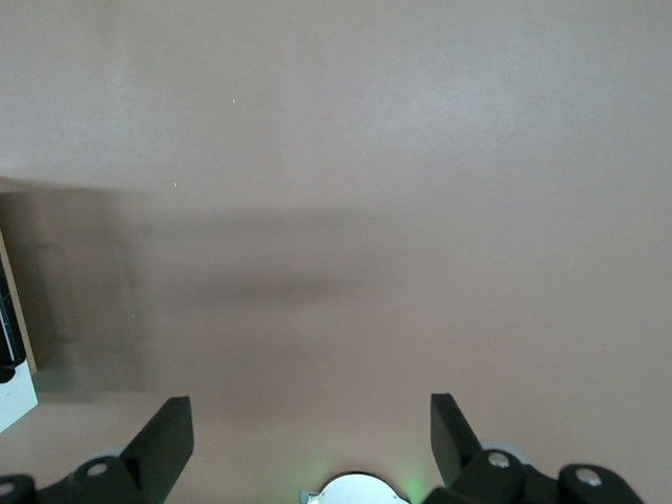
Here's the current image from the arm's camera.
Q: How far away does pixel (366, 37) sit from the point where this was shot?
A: roughly 541mm
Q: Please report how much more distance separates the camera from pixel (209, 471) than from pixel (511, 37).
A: roughly 222mm
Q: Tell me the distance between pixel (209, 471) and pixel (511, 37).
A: roughly 858mm
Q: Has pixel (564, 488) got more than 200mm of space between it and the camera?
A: no
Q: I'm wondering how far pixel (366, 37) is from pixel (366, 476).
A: roughly 696mm
